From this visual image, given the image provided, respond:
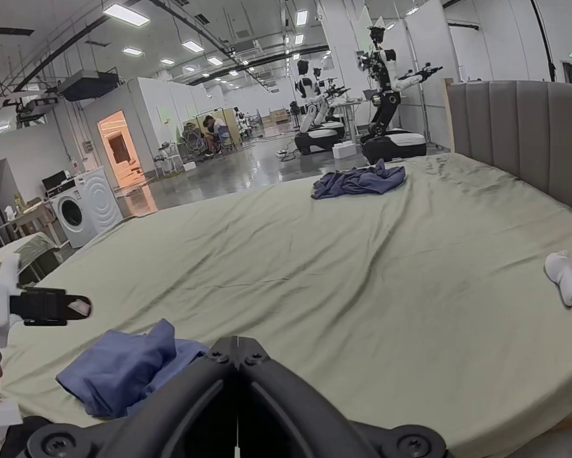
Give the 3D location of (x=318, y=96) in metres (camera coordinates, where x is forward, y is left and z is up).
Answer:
(3.671, -0.567, 2.017)

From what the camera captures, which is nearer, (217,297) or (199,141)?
(217,297)

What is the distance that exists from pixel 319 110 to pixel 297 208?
12.201 ft

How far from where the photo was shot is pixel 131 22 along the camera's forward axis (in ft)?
10.260

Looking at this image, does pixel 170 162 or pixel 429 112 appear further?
pixel 170 162

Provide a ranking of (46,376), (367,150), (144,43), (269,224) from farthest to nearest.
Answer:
(144,43) → (367,150) → (269,224) → (46,376)

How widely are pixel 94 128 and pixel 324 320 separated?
8564mm

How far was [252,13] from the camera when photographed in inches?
237.09

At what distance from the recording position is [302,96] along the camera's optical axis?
12.532 feet

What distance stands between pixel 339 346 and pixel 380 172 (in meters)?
0.734

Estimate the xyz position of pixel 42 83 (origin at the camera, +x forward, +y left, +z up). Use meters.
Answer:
(4.088, 6.414, 4.176)

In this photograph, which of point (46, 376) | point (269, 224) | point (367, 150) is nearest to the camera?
point (46, 376)

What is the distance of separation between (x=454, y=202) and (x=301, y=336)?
1.986ft

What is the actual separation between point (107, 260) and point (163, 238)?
0.238 meters

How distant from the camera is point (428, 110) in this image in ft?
9.630

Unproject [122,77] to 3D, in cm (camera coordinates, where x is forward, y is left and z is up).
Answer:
(580.3, 468.7, 466.1)

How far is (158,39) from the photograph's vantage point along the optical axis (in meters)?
5.658

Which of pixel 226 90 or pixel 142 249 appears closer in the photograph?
pixel 142 249

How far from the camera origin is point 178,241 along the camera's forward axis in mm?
811

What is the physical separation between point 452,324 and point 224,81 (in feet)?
26.465

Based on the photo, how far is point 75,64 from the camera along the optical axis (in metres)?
4.668

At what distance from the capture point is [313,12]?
5528 millimetres

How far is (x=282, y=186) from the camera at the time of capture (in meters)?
1.151
